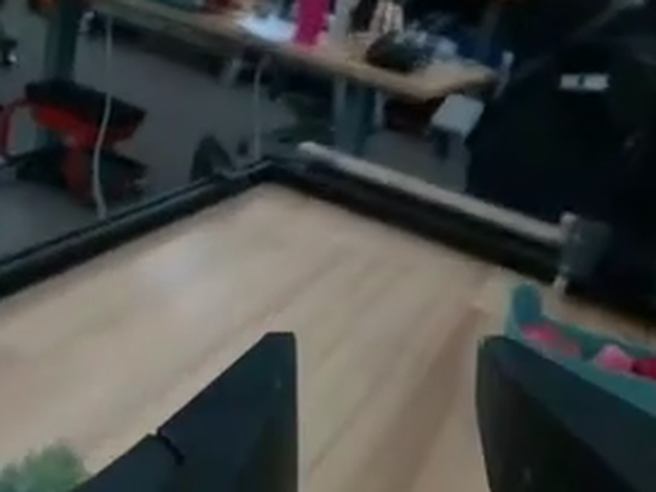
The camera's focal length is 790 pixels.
Could you check which is nearer to the camera, the spot at pixel <165, 216> or the spot at pixel <340, 212>?
Answer:
the spot at pixel <165, 216>
Report the depth value at the spot at pixel <354, 471>.
Answer:
41.7 centimeters
Estimate the camera's range to the spot at pixel <73, 357>.
Answer:
45.2 centimeters
Quick one: the spot at pixel <296, 47> or the spot at pixel <160, 166>, which is farther out from the camera?
Answer:
the spot at pixel <160, 166>
Determine whether the spot at pixel <359, 306> is positioned at a distance of less than 90 centimeters from the camera. Write 1 for yes and 0 for no.
Answer:
1
